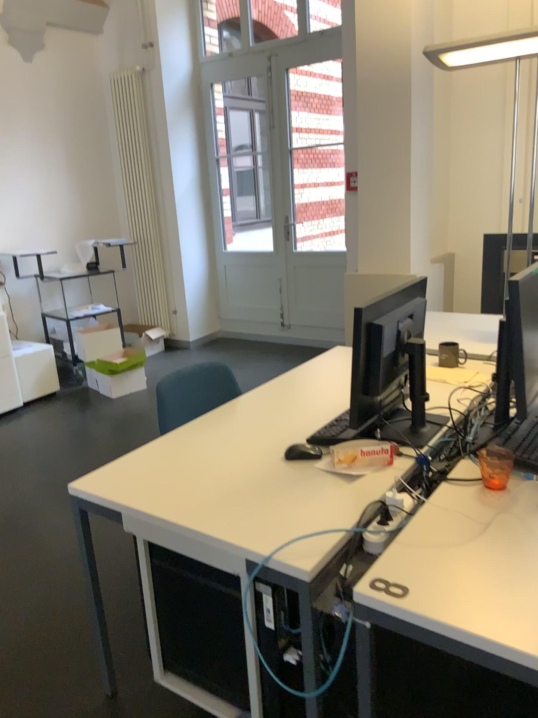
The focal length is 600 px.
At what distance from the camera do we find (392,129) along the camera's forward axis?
3.41 meters

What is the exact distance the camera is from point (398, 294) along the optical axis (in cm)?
186

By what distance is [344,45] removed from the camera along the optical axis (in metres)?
3.37

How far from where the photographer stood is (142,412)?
4.26 m

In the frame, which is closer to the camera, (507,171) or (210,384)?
(210,384)

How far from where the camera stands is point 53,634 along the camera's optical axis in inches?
85.2

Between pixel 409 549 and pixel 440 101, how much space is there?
11.9 ft

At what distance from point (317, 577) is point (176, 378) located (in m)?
1.16

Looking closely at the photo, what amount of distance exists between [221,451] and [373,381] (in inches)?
20.2

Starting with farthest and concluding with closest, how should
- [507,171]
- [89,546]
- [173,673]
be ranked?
[507,171] → [89,546] → [173,673]

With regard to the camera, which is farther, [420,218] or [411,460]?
[420,218]

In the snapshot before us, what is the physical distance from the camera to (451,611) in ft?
3.62

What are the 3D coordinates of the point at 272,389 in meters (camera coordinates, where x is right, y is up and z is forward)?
(0.02, -0.15, 2.37)

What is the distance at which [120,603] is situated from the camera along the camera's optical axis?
7.50 feet

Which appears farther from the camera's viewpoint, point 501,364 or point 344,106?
point 344,106

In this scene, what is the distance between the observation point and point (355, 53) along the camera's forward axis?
11.0 feet

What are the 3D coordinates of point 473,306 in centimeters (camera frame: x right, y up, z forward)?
(143, 31, 414)

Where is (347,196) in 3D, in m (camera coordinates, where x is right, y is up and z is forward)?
(0.49, 0.94, 3.64)

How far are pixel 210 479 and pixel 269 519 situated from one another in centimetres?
28

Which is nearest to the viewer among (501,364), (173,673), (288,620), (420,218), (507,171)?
(288,620)

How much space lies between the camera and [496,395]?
7.11ft

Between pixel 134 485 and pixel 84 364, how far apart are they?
133 inches

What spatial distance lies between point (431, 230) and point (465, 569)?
3.45 metres
